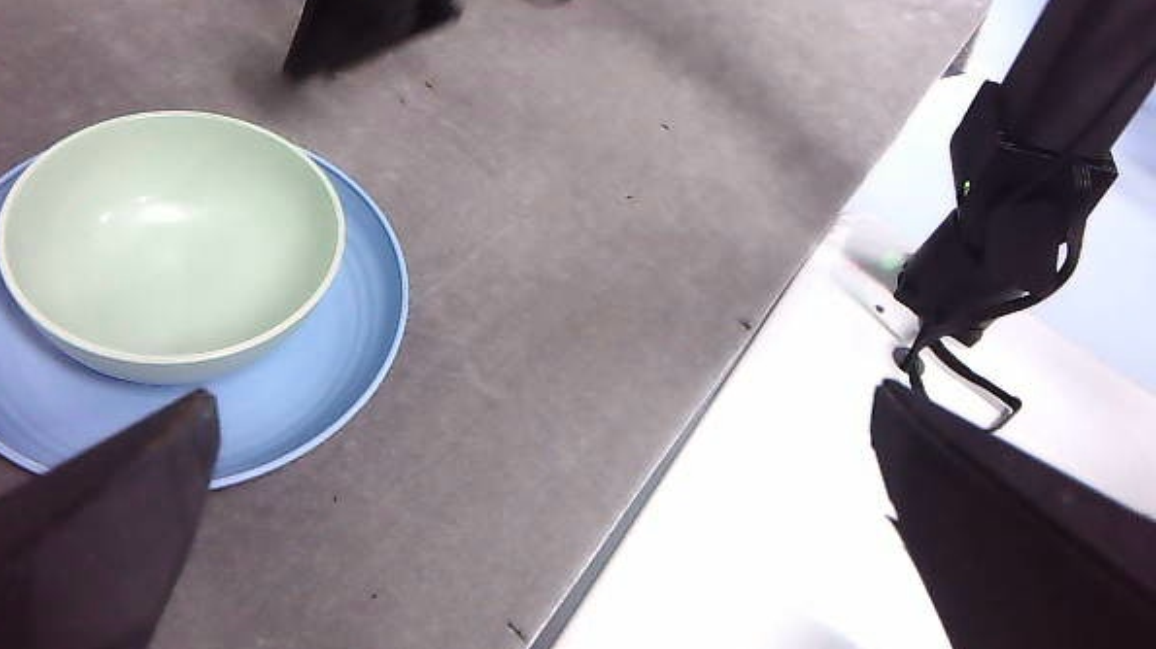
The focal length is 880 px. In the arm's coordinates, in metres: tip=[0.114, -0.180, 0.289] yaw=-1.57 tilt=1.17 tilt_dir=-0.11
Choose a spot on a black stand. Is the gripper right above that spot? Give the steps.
Black stand: at (1020, 218)
Where the gripper would land: below the picture
Offset right in the picture ≈ 0.305 m
Offset up in the picture ≈ 0.269 m
Picture right, in the arm's axes = (cos(yaw), sin(yaw)) = (cos(-1.57), sin(-1.57)) = (0.001, -1.000)
Picture up, in the arm's axes = (-sin(yaw), cos(yaw)) = (1.000, 0.001)
Move = offset right * picture right + offset up * picture up = 0.305 * (0.001, -1.000) + 0.269 * (1.000, 0.001) = (0.269, -0.305) m
New position = tip + move = (0.114, -0.180) + (0.269, -0.305) = (0.383, -0.485) m
Distance to move = sqrt(0.269^2 + (-0.305)^2) = 0.407 m
Lined up (within 0.02 m)? 0.407 >= 0.02, so no
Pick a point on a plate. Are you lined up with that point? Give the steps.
Plate: at (350, 352)
Where the gripper would land: below the picture
Offset right in the picture ≈ -0.035 m
Offset up in the picture ≈ 0.181 m
Picture right, in the arm's axes = (cos(yaw), sin(yaw)) = (cos(-1.57), sin(-1.57)) = (0.001, -1.000)
Picture up, in the arm's axes = (-sin(yaw), cos(yaw)) = (1.000, 0.001)
Move = offset right * picture right + offset up * picture up = -0.035 * (0.001, -1.000) + 0.181 * (1.000, 0.001) = (0.181, 0.035) m
New position = tip + move = (0.114, -0.180) + (0.181, 0.035) = (0.295, -0.145) m
Distance to move = sqrt(0.181^2 + 0.035^2) = 0.184 m
Lined up (within 0.02 m)? 0.184 >= 0.02, so no
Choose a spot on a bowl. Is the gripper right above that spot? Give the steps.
Bowl: at (168, 236)
Where the gripper would land: below the picture
Offset right in the picture ≈ -0.135 m
Offset up in the picture ≈ 0.237 m
Picture right, in the arm's axes = (cos(yaw), sin(yaw)) = (cos(-1.57), sin(-1.57)) = (0.001, -1.000)
Picture up, in the arm's axes = (-sin(yaw), cos(yaw)) = (1.000, 0.001)
Move = offset right * picture right + offset up * picture up = -0.135 * (0.001, -1.000) + 0.237 * (1.000, 0.001) = (0.237, 0.135) m
New position = tip + move = (0.114, -0.180) + (0.237, 0.135) = (0.351, -0.045) m
Distance to move = sqrt(0.237^2 + 0.135^2) = 0.273 m
Lined up (within 0.02 m)? 0.273 >= 0.02, so no
